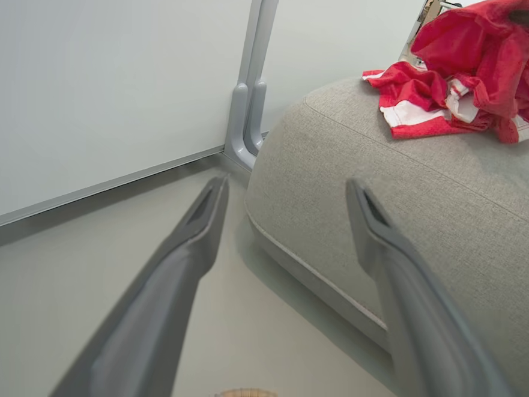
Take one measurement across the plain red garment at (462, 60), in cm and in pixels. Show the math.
Actual span: about 15.2 cm
Edges: (449, 10), (480, 129)
Span in the image = sqrt((480 - 449)^2 + (129 - 10)^2) = 123 px
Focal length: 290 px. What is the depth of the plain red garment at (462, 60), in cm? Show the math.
Depth = focal length * actual span / span in the image = 290 * 15.2 / 123 = 35.8 cm
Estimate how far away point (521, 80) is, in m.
0.350
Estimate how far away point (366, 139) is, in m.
0.360
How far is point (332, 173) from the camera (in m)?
0.370
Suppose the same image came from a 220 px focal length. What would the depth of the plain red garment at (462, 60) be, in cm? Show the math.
Depth = focal length * actual span / span in the image = 220 * 15.2 / 123 = 27.2 cm
